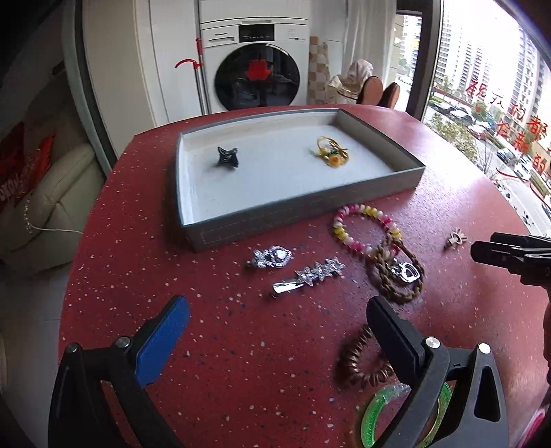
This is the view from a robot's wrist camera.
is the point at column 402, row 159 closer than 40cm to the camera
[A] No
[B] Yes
[B] Yes
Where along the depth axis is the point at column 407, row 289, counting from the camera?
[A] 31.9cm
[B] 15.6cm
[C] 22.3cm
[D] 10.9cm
[B] 15.6cm
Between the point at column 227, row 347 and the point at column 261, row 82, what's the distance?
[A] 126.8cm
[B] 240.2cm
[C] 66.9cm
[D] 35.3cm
[A] 126.8cm
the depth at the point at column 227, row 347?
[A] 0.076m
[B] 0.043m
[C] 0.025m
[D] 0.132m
[D] 0.132m
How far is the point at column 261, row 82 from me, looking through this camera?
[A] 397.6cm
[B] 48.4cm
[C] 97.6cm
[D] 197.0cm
[C] 97.6cm
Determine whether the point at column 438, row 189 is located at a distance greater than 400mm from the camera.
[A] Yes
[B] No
[B] No
